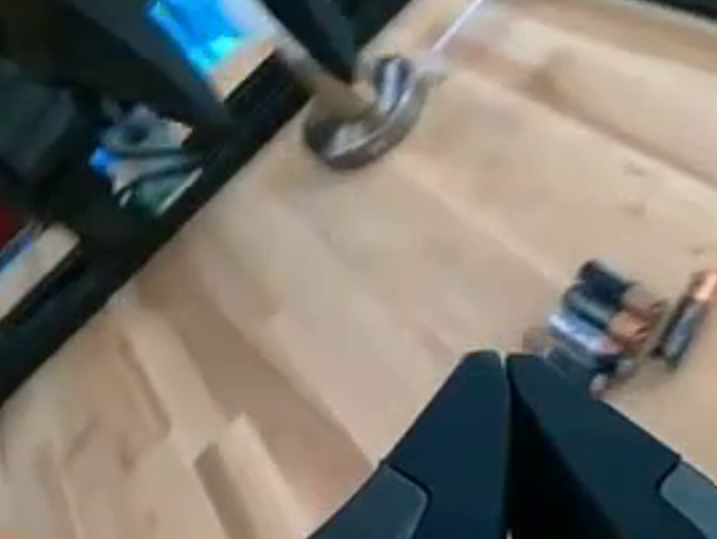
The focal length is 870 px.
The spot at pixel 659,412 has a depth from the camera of thirty-eight centimetres.
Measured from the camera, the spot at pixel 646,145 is forty-eight centimetres away.
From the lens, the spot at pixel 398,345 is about fifty centimetres away.
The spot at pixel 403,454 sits eight centimetres from the camera.
